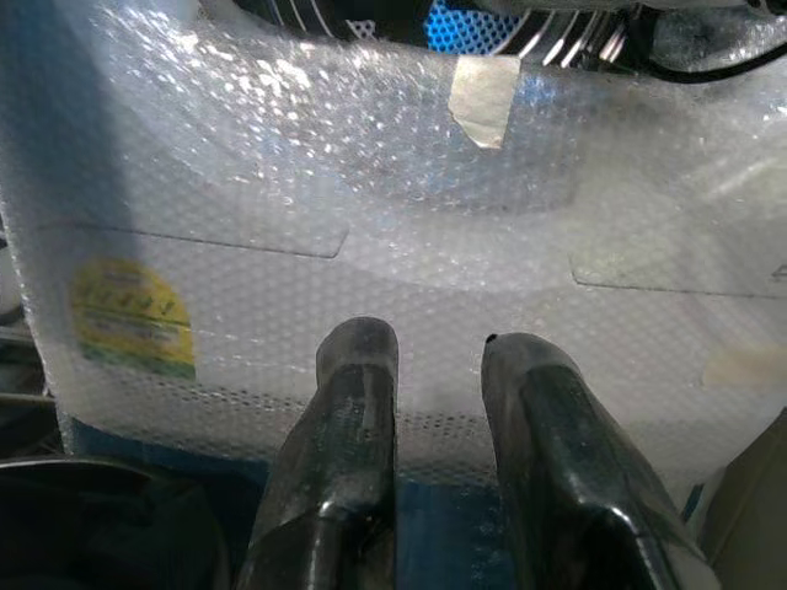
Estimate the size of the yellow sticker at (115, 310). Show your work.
Real span ~ 7.7 cm
Opposite edges: (70, 301), (189, 326)
Span in pixels = sqrt((189 - 70)**2 + (326 - 301)**2) = 122 px
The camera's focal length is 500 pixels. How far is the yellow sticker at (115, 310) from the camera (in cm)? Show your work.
Distance from the camera = focal length * real span / span in pixels = 500 * 7.7 / 122 = 31.6 cm
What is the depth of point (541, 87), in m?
0.263
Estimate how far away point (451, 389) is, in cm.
32.4
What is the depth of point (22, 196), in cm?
28.6
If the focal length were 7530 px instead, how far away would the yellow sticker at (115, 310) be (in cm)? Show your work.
Distance from the camera = focal length * real span / span in pixels = 7530 * 7.7 / 122 = 475.3 cm
